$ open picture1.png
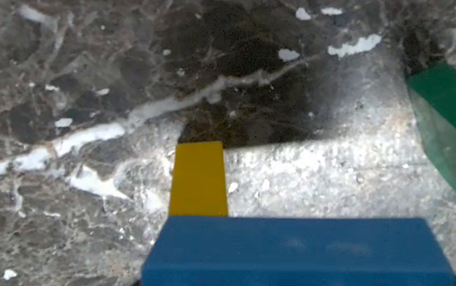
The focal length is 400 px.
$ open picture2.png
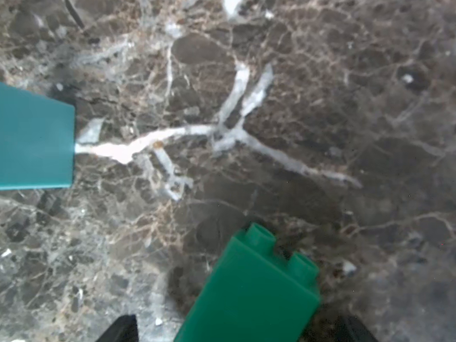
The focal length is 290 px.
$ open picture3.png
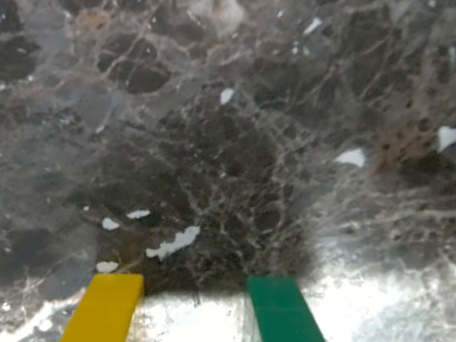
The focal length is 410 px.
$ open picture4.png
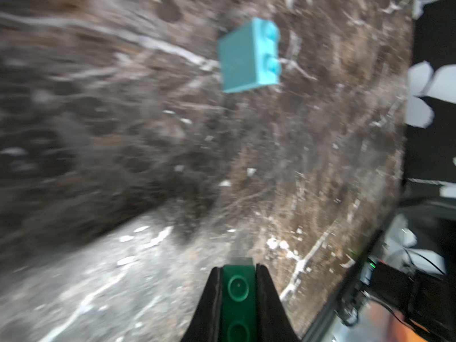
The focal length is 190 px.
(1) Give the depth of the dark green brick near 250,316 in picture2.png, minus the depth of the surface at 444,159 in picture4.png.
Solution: -362mm
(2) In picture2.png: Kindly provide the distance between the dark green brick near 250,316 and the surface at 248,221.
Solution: 29mm
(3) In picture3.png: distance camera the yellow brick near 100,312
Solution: 105mm
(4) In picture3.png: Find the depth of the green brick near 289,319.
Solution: 107mm
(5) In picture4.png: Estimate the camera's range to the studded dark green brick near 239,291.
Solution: 76mm
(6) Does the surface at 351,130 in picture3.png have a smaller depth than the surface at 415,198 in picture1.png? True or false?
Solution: true
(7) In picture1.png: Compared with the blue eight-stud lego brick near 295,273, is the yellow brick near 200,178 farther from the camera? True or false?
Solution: true
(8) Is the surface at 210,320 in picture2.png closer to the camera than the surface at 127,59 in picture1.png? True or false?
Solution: true
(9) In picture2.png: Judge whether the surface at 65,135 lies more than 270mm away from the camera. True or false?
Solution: false
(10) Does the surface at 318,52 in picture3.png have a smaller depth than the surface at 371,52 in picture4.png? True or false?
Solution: true
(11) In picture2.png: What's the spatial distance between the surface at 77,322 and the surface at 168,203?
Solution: 61mm
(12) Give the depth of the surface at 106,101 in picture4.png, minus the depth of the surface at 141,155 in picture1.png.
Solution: -44mm
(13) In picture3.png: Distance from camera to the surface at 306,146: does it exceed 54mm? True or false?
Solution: true
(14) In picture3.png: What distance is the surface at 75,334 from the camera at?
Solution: 95mm
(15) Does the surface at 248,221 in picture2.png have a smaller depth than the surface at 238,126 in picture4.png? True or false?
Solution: true
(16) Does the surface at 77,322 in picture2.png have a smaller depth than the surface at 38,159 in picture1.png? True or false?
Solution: true
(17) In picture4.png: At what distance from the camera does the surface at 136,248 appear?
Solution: 123mm
